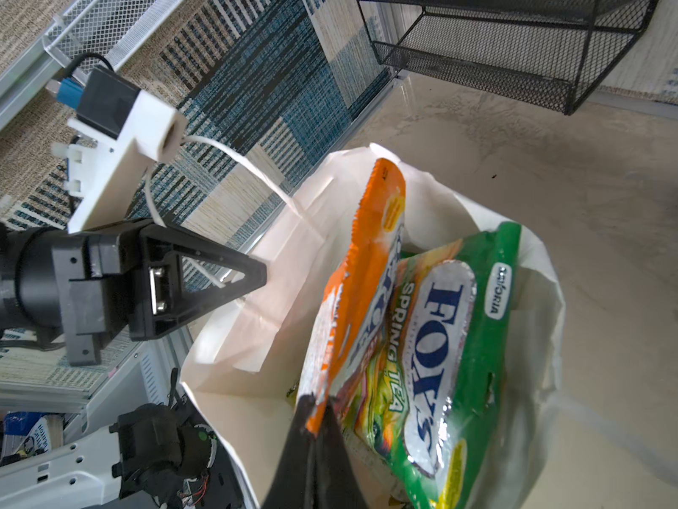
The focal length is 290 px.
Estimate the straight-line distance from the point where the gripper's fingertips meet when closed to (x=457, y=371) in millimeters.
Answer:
61

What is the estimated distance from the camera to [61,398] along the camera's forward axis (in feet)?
1.858

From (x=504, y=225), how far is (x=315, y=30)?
1.866ft

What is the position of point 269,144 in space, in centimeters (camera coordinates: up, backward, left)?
(21.8, -59.5, 15.1)

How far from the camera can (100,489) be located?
0.946 ft

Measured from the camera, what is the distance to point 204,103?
478mm

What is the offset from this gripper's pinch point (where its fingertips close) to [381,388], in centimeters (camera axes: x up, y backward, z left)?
(-1.4, -5.5, -2.9)

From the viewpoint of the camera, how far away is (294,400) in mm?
283

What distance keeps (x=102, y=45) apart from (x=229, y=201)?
0.311 m

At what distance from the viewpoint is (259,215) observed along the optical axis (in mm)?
667

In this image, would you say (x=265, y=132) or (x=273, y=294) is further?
(x=265, y=132)

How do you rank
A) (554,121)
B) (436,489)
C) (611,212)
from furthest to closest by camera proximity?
(554,121) → (611,212) → (436,489)

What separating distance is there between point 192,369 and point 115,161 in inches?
5.13

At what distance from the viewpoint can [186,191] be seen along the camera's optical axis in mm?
535

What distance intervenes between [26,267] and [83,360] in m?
0.064

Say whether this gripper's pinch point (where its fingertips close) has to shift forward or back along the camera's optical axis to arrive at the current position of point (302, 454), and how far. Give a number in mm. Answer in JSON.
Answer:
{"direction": "back", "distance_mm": 26}

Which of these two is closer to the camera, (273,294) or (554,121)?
(273,294)

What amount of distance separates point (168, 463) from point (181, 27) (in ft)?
1.849

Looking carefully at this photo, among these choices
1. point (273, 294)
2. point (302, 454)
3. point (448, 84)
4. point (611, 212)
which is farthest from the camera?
point (448, 84)

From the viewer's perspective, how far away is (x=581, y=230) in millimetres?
377

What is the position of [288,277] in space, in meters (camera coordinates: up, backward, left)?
(-0.017, -0.223, 0.041)

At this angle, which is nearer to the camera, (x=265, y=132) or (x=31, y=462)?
(x=31, y=462)

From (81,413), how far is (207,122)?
66.1 centimetres

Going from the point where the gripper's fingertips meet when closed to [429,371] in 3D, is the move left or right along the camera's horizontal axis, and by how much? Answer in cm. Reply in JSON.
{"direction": "right", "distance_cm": 4.7}

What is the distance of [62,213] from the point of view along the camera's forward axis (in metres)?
0.425

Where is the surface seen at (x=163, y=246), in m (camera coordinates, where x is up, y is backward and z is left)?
(0.004, -0.166, 0.108)

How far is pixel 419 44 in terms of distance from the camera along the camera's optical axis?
577 mm
